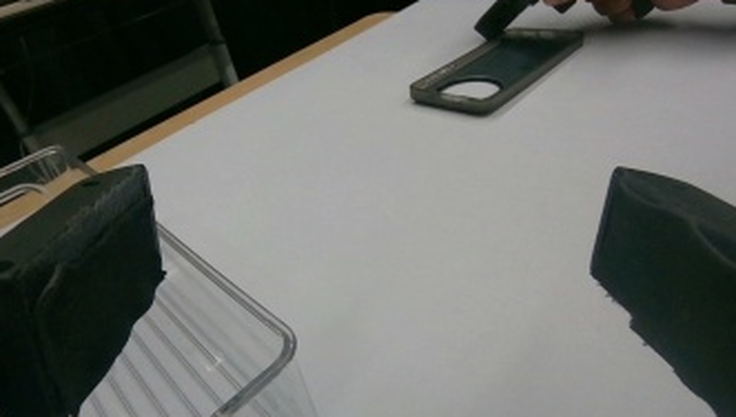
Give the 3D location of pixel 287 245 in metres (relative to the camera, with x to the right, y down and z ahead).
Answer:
(-0.049, 0.022, 0.290)

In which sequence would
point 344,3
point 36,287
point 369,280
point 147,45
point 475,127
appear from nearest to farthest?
point 36,287 → point 369,280 → point 475,127 → point 344,3 → point 147,45

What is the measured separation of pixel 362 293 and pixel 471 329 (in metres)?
0.058

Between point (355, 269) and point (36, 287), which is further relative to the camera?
point (355, 269)

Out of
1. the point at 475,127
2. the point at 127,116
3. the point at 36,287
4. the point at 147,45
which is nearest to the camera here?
the point at 36,287

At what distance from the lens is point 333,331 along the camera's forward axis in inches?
9.06

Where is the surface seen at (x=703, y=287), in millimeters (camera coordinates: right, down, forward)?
(47, 11, 69)

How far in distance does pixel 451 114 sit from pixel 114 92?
1.643m

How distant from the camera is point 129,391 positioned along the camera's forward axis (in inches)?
8.55

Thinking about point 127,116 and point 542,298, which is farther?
point 127,116

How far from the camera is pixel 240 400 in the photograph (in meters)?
0.126

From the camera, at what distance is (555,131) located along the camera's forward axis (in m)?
0.342

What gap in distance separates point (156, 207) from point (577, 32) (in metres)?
0.411

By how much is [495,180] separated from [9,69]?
5.566 feet

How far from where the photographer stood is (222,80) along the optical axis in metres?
1.878

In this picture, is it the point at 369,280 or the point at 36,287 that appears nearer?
the point at 36,287

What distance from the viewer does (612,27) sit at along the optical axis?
1.571 ft

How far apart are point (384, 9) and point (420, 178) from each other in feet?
4.607

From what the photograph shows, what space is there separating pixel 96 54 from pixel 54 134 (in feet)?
1.402

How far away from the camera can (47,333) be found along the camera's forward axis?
6.4 centimetres

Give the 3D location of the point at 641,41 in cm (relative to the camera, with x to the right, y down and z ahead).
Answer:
(24.4, -15.0, 44.1)

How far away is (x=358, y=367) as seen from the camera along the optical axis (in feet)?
0.694

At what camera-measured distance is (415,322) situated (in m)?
0.226
